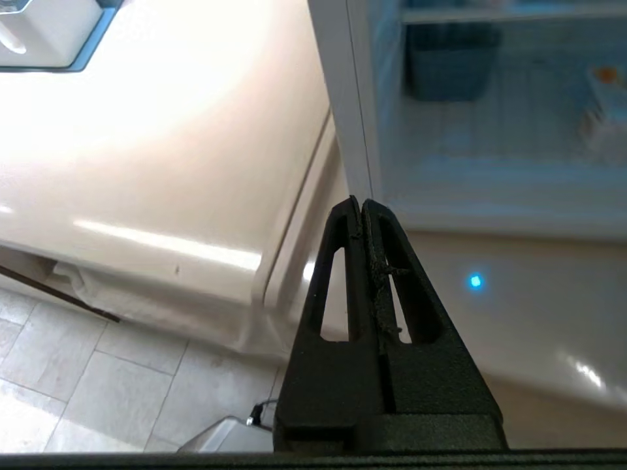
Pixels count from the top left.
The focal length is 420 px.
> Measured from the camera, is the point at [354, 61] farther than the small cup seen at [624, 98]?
nope
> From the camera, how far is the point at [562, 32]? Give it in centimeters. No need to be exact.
43 cm
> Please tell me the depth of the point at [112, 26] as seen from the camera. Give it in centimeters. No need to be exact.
76 cm
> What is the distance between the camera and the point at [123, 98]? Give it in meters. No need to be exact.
0.66 m
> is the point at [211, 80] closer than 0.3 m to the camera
nope
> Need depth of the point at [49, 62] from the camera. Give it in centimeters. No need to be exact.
68 cm
